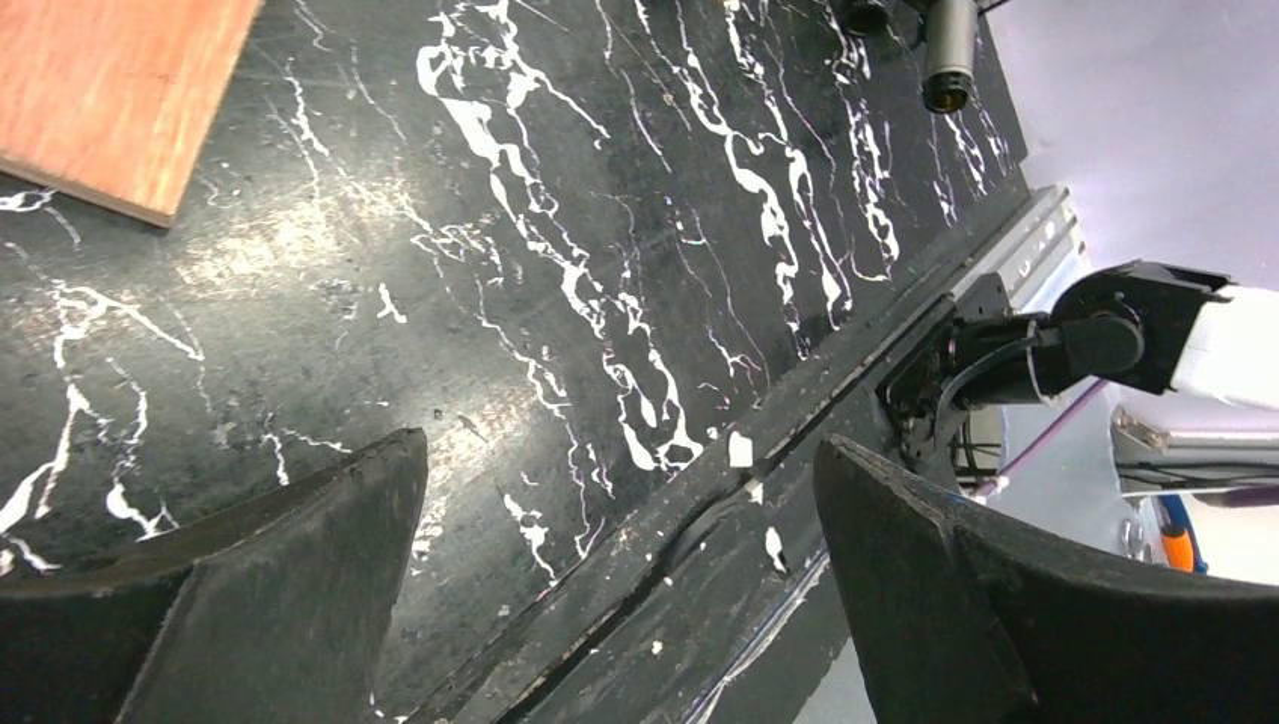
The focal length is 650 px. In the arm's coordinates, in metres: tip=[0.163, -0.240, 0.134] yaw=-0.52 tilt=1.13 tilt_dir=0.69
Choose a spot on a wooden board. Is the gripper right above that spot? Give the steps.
Wooden board: pixel (118, 67)
Going straight down, the gripper lands at: (426, 448)
Error right in the picture ~ -0.102 m
Error up in the picture ~ 0.108 m
Picture right, in the arm's axes = (cos(yaw), sin(yaw)) = (cos(-0.52), sin(-0.52)) = (0.868, -0.497)
Picture up, in the arm's axes = (-sin(yaw), cos(yaw)) = (0.497, 0.868)
Move = error right * picture right + error up * picture up = -0.102 * (0.868, -0.497) + 0.108 * (0.497, 0.868) = (-0.035, 0.144) m
New position = tip + move = (0.163, -0.240) + (-0.035, 0.144) = (0.128, -0.096) m
Length of the move = sqrt((-0.035)**2 + 0.144**2) = 0.148 m
Lined up (within 0.02 m)? 0.148 >= 0.02, so no
